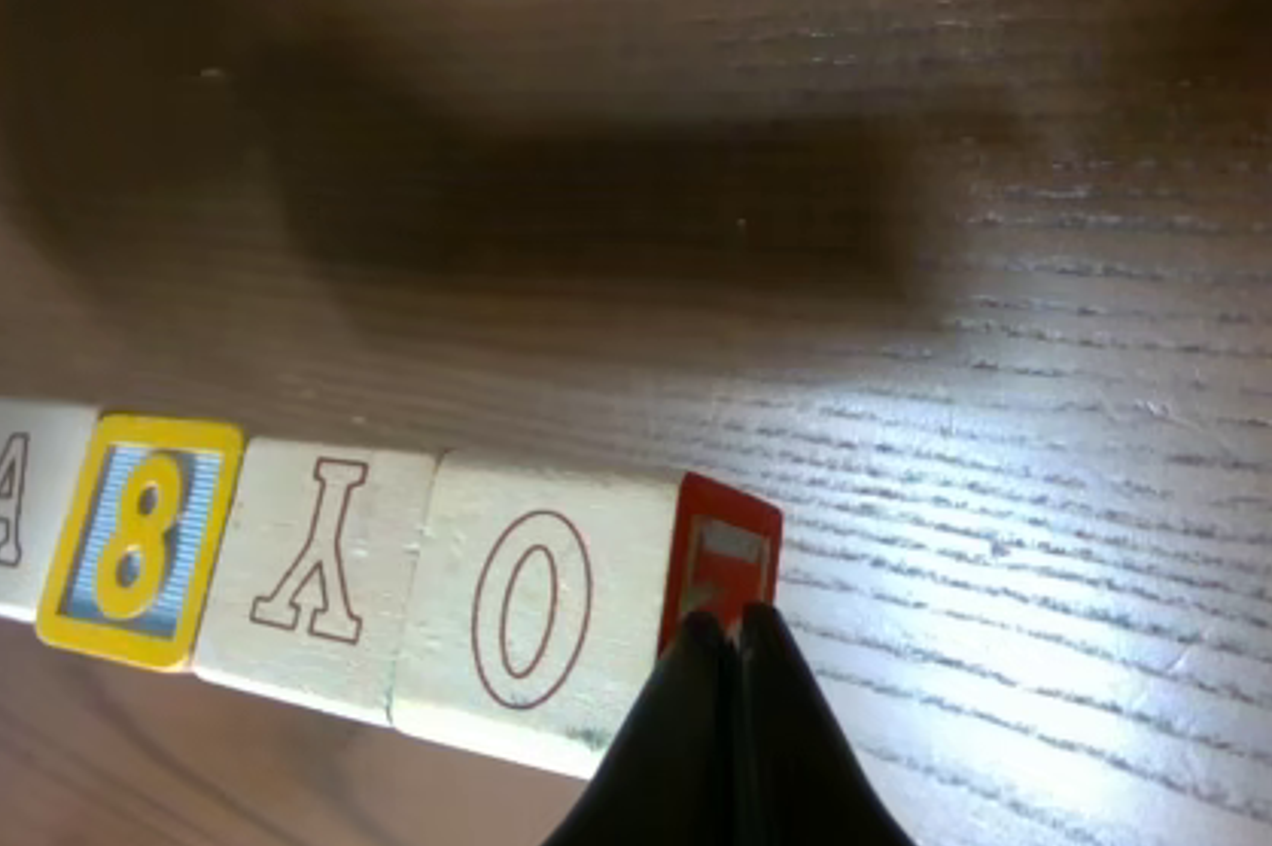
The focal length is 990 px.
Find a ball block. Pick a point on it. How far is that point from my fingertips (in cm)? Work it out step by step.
Where the fingertips would meet: pixel (701, 690), depth ≈ 9.5 cm
Ball block: pixel (126, 585), depth ≈ 12.9 cm
Ahead = object depth − fingertip depth = 12.9 − 9.5 = 3.4 cm
Right of the fingertips ≈ -7.6 cm
Down from the fingertips ≈ -0.1 cm
Total distance = √(ahead² + right² + down²) = √(3.4² + (-7.6)² + (-0.1)²) = 8.3 cm
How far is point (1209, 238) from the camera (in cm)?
12.8
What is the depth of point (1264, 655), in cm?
14.0
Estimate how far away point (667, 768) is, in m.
0.066
